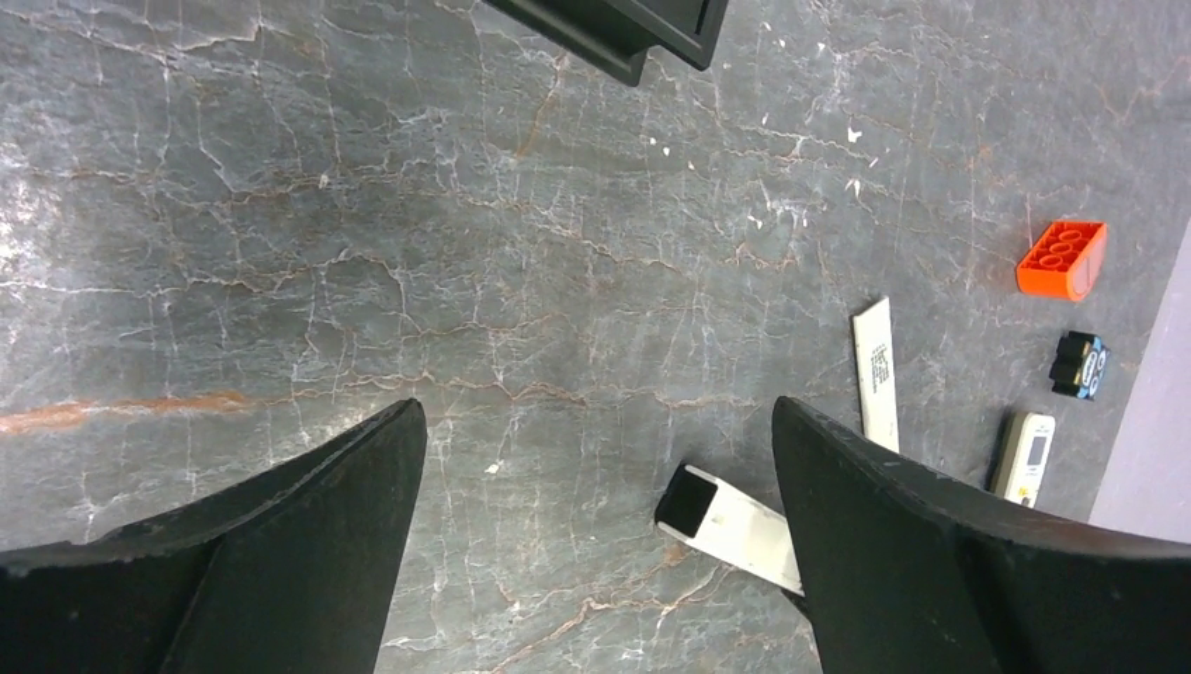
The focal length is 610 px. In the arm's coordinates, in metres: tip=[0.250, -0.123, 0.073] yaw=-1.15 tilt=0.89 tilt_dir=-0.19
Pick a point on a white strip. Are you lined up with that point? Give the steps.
White strip: pixel (742, 537)
Where the gripper would land, going straight down: (485, 365)
Offset right in the picture ≈ 0.105 m
Offset up in the picture ≈ -0.088 m
Picture right, in the arm's axes = (cos(yaw), sin(yaw)) = (cos(-1.15), sin(-1.15)) = (0.408, -0.913)
Picture up, in the arm's axes = (-sin(yaw), cos(yaw)) = (0.913, 0.408)
Move = offset right × picture right + offset up × picture up = 0.105 × (0.408, -0.913) + (-0.088) × (0.913, 0.408) = (-0.038, -0.132) m
Target = tip + move = (0.250, -0.123) + (-0.038, -0.132) = (0.212, -0.255) m
Distance to move = √((-0.038)² + (-0.132)²) = 0.137 m
Lined up (within 0.02 m)? 0.137 ≥ 0.02, so no
